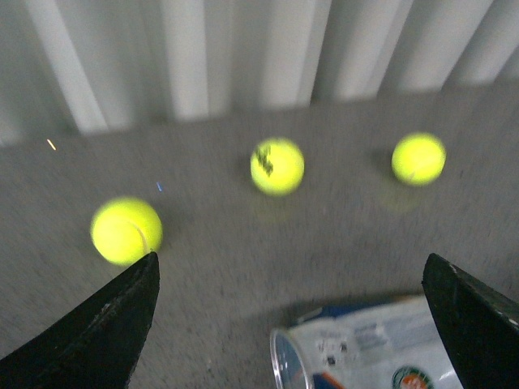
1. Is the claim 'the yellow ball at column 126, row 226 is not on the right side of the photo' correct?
yes
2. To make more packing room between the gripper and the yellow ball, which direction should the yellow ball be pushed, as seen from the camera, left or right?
left
